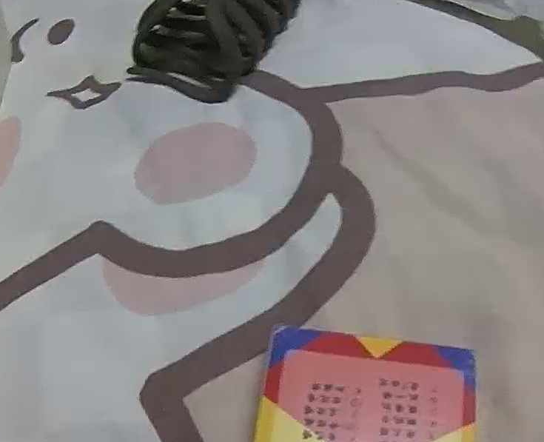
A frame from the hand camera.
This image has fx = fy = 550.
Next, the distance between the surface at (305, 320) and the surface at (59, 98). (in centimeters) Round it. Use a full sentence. Measured in 3D, the distance from the surface at (305, 320) to the surface at (59, 98) is 16cm.
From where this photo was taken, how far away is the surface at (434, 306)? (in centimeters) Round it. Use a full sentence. The camera sees the surface at (434, 306) at a depth of 17cm.
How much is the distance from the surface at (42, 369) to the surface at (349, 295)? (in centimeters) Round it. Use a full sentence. The distance from the surface at (42, 369) to the surface at (349, 295) is 10cm.
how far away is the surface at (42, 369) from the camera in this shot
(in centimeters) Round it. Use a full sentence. The surface at (42, 369) appears at a camera distance of 16cm.
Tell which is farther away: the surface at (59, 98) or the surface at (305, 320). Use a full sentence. Of the surface at (59, 98) and the surface at (305, 320), the more distant from the viewpoint is the surface at (59, 98).
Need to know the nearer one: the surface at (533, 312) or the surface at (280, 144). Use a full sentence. When the surface at (533, 312) and the surface at (280, 144) are compared by distance to the camera, the closer is the surface at (533, 312).
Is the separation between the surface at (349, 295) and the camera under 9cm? no
